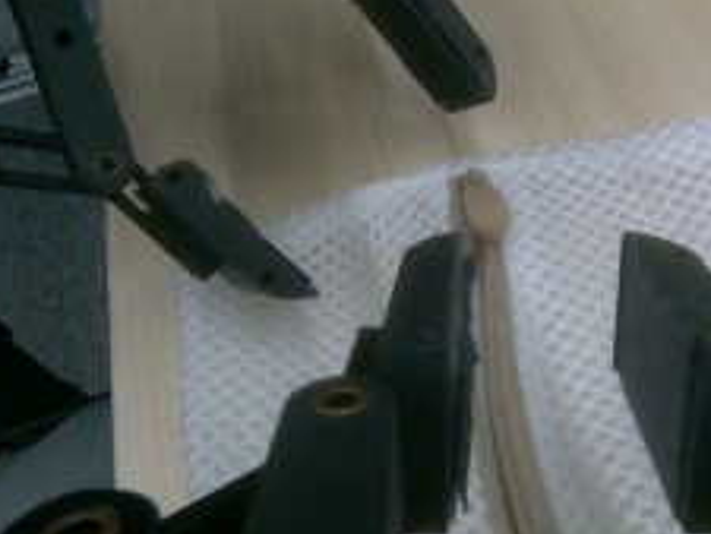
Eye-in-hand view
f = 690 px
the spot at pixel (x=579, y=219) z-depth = 16.3 cm
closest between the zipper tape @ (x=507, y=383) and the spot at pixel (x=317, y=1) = the zipper tape @ (x=507, y=383)
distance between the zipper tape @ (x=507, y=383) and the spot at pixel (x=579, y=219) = 4.6 cm
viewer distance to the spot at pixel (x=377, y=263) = 17.0 cm
